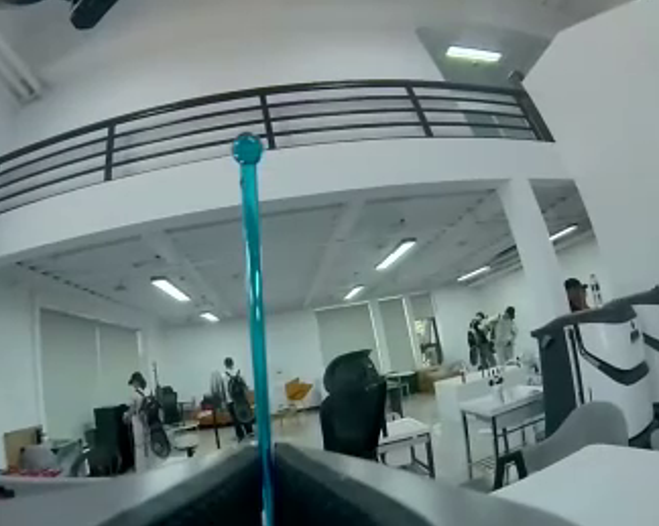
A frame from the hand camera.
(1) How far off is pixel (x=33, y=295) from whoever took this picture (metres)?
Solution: ~2.612m.
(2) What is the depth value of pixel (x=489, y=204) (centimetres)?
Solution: ~356.9cm.
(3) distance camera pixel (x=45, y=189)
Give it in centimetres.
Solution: ~214.7cm.
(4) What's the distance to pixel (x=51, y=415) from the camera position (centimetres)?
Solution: ~250.5cm.
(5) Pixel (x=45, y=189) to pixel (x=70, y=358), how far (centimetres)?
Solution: ~249.5cm.
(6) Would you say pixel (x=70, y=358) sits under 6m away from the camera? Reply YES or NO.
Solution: YES.
